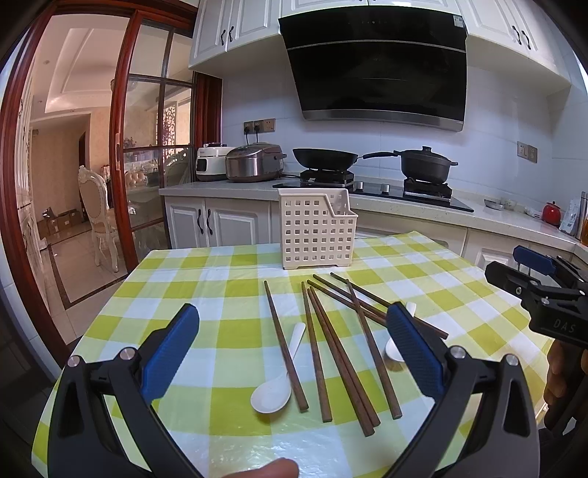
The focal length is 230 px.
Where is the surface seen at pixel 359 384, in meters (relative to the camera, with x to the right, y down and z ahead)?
(0.067, 0.144, 0.189)

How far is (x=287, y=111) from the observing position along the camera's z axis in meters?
1.290

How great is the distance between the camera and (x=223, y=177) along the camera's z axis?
1338mm

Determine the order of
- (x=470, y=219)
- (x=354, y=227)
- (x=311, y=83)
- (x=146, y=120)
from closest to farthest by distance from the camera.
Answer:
(x=354, y=227), (x=470, y=219), (x=311, y=83), (x=146, y=120)

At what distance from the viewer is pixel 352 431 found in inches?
5.61

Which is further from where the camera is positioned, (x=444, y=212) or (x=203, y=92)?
(x=203, y=92)

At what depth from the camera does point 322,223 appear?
41.4 centimetres

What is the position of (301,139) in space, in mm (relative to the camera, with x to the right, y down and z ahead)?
(50, -644, 1317)

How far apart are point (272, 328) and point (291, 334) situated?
0.027 meters

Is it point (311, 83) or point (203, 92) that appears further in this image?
point (203, 92)

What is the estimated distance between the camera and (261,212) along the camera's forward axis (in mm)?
915

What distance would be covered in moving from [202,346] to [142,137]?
56.73 inches

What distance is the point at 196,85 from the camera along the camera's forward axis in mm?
1311

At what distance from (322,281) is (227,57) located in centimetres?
145.0

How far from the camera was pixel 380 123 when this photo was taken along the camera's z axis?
3.554 feet

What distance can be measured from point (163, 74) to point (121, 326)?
162.2 centimetres

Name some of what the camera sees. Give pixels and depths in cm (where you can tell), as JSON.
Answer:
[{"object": "green-checked tablecloth", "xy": [220, 331], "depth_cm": 27.1}, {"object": "glass sliding door", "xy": [146, 146]}, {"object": "cream perforated utensil holder", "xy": [317, 229], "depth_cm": 41.8}]

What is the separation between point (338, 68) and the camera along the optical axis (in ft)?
2.853
